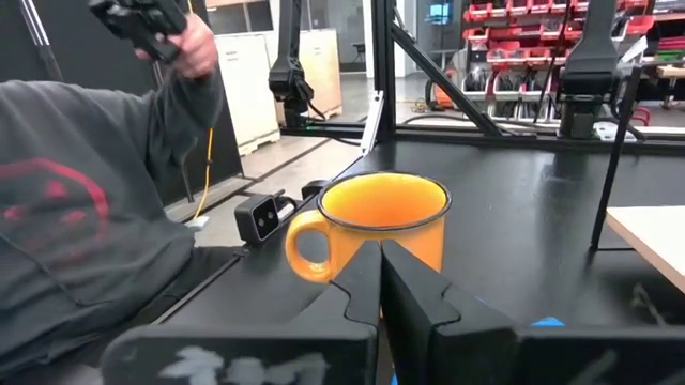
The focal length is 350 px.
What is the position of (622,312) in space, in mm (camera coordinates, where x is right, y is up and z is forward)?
(223, -96, 275)

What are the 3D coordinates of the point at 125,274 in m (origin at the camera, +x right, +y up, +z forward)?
(-0.366, -0.136, 0.578)

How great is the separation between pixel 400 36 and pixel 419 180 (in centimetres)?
44.9

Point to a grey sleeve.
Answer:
(188, 120)

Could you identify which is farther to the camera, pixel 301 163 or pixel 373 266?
pixel 301 163

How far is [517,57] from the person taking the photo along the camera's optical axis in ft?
6.522

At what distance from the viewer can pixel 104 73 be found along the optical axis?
184.7cm

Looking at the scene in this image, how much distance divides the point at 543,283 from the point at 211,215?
2.208 metres

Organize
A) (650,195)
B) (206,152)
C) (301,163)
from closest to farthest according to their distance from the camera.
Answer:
1. (650,195)
2. (206,152)
3. (301,163)

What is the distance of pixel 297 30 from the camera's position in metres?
0.766

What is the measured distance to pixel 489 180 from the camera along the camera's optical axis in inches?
20.46

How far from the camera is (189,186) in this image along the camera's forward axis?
2.472 meters

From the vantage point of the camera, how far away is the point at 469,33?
2094 mm

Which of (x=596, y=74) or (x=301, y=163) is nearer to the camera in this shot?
(x=596, y=74)

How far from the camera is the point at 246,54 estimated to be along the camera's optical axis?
121.28 inches

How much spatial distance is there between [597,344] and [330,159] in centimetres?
306.7

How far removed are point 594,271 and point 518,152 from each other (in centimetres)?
33.6

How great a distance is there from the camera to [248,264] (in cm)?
37.9
